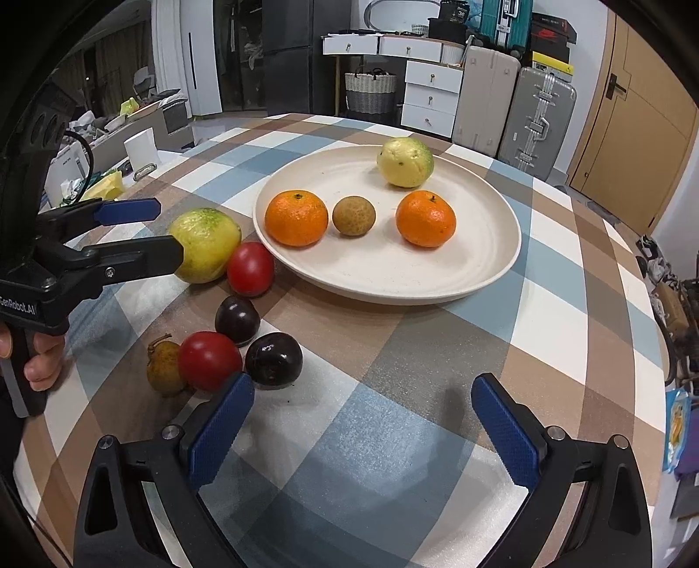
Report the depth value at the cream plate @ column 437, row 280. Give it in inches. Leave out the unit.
7.1
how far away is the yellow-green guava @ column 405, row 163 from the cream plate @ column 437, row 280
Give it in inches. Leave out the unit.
4.6
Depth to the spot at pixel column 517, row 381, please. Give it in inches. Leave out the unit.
5.5
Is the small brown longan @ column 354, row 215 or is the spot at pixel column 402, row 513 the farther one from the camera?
small brown longan @ column 354, row 215
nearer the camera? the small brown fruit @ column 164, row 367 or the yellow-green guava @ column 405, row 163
small brown fruit
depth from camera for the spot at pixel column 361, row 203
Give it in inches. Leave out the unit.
7.3
